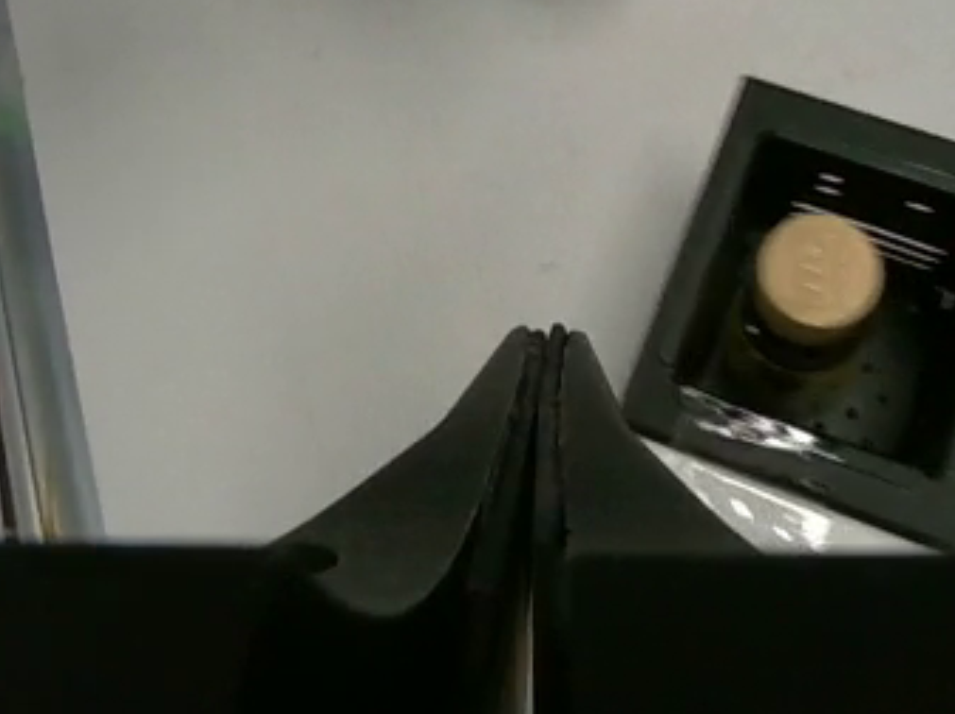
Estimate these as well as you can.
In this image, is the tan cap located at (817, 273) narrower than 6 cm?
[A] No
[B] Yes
[B] Yes

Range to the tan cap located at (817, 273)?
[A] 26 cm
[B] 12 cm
[A] 26 cm

